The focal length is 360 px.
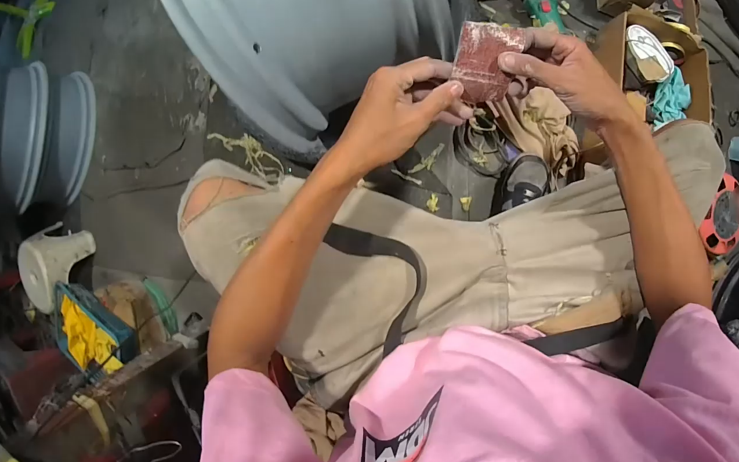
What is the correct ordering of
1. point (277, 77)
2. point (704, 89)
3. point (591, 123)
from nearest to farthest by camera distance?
point (591, 123), point (277, 77), point (704, 89)

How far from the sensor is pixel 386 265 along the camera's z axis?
0.420 m

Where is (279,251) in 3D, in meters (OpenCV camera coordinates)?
(-0.082, 0.018, 0.318)

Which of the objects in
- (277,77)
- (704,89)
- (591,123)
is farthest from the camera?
(704,89)

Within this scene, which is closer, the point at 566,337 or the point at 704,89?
the point at 566,337

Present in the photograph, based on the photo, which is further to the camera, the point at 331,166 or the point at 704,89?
the point at 704,89

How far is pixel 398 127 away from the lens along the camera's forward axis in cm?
29.7

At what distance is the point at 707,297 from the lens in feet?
0.791

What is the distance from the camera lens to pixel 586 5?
1.999 ft

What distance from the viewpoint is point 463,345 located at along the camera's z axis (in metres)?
0.297

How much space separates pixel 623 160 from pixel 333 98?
0.337m

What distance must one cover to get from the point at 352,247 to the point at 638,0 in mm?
791

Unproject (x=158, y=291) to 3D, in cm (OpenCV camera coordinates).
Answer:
(-60.2, 16.3, 86.6)

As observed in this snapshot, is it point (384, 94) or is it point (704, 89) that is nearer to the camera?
point (384, 94)

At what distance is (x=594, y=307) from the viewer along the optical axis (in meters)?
0.333

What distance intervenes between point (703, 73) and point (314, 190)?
2.806 ft

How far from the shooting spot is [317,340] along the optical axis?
1.327ft

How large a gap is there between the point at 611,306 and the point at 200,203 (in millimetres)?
476

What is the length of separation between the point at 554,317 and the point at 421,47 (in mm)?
338

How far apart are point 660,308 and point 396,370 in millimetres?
289

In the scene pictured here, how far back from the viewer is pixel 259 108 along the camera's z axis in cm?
34.4

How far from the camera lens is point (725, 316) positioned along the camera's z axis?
1.934ft

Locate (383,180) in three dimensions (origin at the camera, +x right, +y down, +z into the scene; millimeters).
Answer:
(29, -104, 737)
